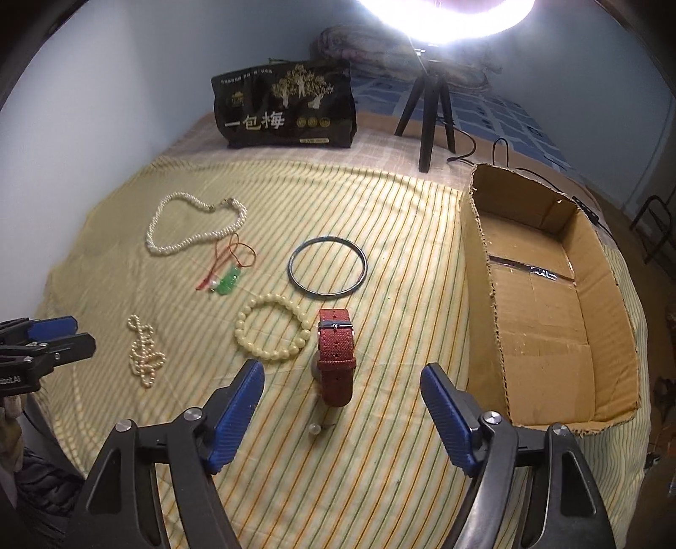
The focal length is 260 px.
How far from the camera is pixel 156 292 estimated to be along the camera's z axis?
0.735ft

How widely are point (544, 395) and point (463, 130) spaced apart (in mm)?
591

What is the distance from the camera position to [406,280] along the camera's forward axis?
225mm

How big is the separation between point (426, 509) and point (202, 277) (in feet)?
0.914

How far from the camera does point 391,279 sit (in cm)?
22.6

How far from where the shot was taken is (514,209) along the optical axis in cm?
25.5

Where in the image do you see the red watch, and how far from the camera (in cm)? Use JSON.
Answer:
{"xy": [335, 355], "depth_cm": 13.7}

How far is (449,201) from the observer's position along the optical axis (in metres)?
0.286

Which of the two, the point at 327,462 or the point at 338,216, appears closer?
the point at 327,462

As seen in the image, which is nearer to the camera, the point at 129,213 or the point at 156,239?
the point at 156,239

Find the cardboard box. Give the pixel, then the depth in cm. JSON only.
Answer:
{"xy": [545, 321], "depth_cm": 19.2}

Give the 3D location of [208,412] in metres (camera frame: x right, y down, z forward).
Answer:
(-0.043, 0.039, 0.071)

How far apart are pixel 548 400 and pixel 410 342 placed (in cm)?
13.7

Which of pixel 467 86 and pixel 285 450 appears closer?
pixel 285 450

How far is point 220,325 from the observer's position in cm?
20.6

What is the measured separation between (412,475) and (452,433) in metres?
0.104

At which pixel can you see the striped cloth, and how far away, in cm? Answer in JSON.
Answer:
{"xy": [380, 486], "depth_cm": 13.9}

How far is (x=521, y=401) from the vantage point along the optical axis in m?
0.156

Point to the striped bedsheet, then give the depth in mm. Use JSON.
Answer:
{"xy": [380, 465], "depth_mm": 148}

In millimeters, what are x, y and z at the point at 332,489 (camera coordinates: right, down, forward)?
(-5, 131, 138)

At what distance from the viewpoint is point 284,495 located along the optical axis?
0.135 m
